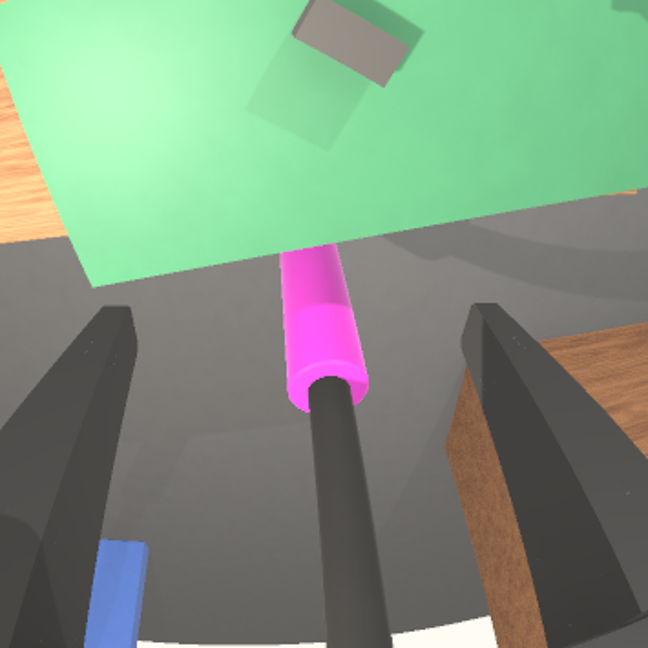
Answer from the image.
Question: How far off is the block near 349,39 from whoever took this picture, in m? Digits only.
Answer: 0.29

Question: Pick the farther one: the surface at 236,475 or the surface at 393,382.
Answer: surface at 236,475

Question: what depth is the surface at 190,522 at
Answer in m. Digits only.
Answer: 1.98

